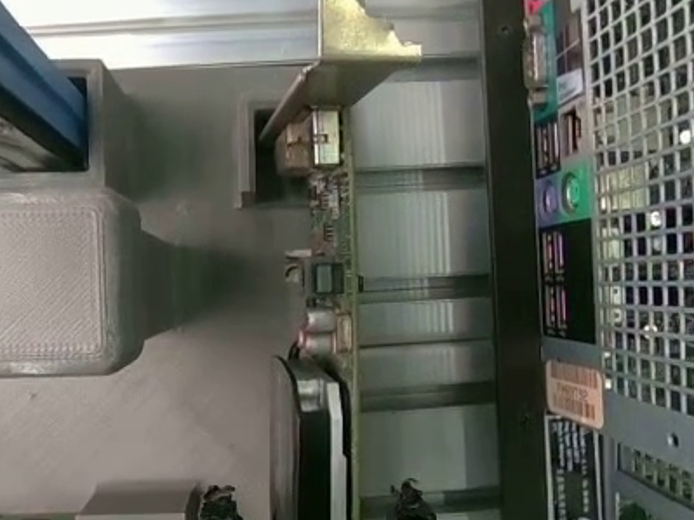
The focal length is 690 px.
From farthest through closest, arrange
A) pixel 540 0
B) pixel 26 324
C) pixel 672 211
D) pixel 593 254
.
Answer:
pixel 540 0, pixel 593 254, pixel 672 211, pixel 26 324

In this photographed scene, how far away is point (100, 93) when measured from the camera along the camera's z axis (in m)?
0.198

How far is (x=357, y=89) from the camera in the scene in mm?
150

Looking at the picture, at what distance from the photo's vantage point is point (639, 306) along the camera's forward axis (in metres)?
0.182

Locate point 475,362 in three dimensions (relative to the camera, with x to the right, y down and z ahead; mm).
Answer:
(47, 38, 254)

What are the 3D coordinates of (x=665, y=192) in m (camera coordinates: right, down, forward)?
(0.075, -0.016, 0.171)

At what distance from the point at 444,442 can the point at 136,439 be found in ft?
0.367

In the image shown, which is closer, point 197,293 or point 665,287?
point 665,287

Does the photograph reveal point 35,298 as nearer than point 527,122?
Yes

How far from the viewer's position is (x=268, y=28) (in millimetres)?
250

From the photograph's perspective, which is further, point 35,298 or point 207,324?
point 207,324

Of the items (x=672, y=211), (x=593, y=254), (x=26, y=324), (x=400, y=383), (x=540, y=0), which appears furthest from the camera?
(x=400, y=383)

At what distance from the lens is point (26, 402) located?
9.01 inches

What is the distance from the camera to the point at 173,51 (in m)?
0.246

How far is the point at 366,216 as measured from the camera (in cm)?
25.2

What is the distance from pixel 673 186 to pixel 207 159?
0.145 metres

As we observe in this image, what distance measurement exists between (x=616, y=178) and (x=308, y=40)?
11.9cm

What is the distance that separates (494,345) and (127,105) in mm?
151

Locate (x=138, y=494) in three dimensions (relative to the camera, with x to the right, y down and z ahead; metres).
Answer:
(-0.073, 0.082, 0.229)

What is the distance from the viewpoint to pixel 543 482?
23.9 cm

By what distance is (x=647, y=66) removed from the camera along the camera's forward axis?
17.9 centimetres

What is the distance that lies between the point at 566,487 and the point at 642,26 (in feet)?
0.486

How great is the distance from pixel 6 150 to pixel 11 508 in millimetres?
132
